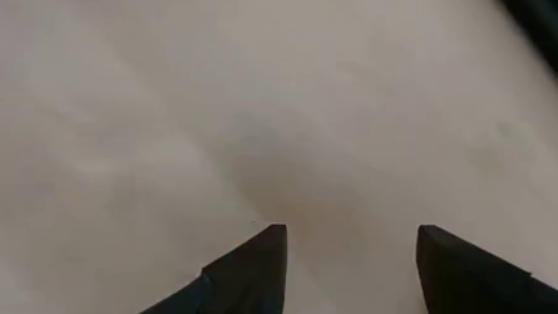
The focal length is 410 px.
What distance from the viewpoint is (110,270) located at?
7.28 inches

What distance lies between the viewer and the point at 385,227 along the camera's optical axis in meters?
0.190

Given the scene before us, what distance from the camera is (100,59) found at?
0.186 m

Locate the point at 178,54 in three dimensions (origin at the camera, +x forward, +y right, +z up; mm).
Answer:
(188, -44, 46)

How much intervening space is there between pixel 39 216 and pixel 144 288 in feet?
0.179

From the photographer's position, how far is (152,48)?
0.187 meters

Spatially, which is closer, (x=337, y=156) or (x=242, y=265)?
(x=242, y=265)

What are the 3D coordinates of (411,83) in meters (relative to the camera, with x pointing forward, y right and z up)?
(0.192, 0.065, 0.036)

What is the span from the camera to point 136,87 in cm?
18.7

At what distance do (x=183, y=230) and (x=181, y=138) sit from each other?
0.041 m

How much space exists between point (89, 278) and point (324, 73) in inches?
5.50

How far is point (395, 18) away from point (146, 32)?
4.55 inches

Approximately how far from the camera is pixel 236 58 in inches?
7.43

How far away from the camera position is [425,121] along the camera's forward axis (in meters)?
0.192

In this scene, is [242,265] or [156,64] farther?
[156,64]

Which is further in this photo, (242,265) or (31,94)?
(31,94)

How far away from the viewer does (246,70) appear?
18.9 cm

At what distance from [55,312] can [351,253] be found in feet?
0.440

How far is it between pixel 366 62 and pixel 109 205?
134 mm

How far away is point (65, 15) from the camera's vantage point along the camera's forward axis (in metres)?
0.186

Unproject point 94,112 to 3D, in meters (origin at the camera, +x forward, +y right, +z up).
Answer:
(0.186, -0.080, 0.019)
